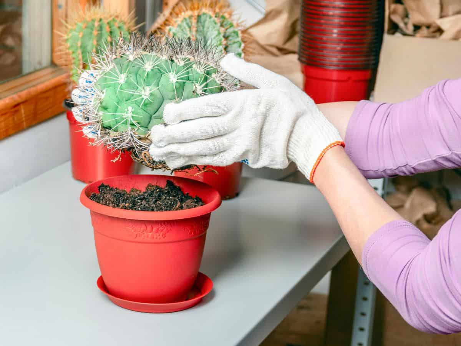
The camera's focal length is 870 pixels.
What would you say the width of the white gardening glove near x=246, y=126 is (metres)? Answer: 0.121
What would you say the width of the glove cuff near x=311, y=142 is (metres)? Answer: 0.069
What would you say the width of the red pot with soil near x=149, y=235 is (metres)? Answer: 0.148
